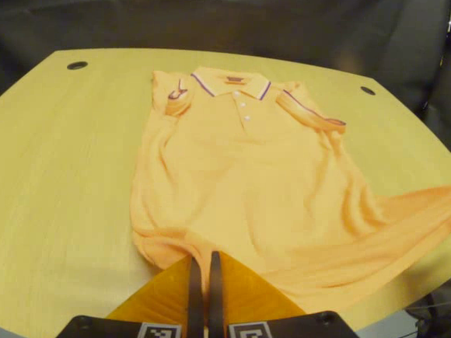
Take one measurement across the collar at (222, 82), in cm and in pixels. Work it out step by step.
Actual size: about 16.6 cm
Edge pixels: (196, 79), (268, 88)
Apparent size = sqrt((268 - 196)^2 + (88 - 79)^2) = 73 px
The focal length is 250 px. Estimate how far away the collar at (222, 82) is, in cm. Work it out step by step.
Distance from the camera = focal length * actual size / apparent size = 250 * 16.6 / 73 = 56.8 cm
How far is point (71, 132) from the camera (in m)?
0.375
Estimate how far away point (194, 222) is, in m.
0.269
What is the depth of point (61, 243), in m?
0.223
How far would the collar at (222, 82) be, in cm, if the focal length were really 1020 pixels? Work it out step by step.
Distance from the camera = focal length * actual size / apparent size = 1020 * 16.6 / 73 = 231.9 cm
